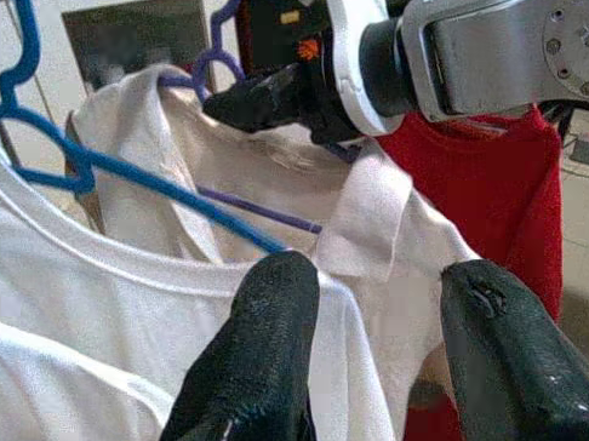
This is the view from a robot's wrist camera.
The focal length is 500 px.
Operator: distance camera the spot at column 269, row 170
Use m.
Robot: 0.349 meters
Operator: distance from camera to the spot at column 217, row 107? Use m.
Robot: 0.305 meters
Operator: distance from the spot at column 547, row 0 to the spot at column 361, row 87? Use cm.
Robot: 9.2 centimeters
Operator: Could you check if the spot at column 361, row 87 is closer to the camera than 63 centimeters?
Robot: yes
